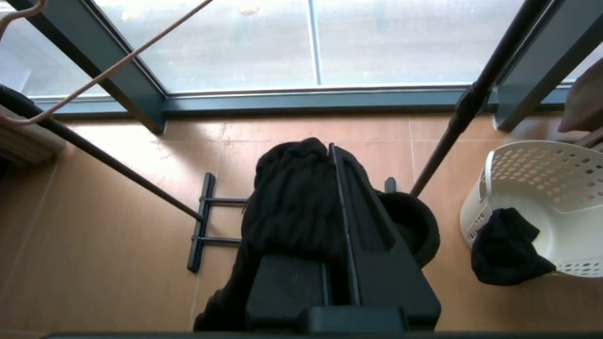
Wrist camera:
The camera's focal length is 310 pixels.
Q1. How far is the surface at <556, 137> from me, looking through this camera?
a. 6.6 feet b. 2.4 feet c. 4.0 feet d. 1.4 feet
A1. c. 4.0 feet

Q2. From the camera, how far is the surface at <78, 302>?
a. 3.9 feet b. 2.2 feet c. 1.2 feet
A2. a. 3.9 feet

Q3. Estimate, in the real 3D scene, the distance from the surface at <194, 24> to the surface at <18, 300>.
a. 4.3 feet b. 8.8 feet
A3. a. 4.3 feet

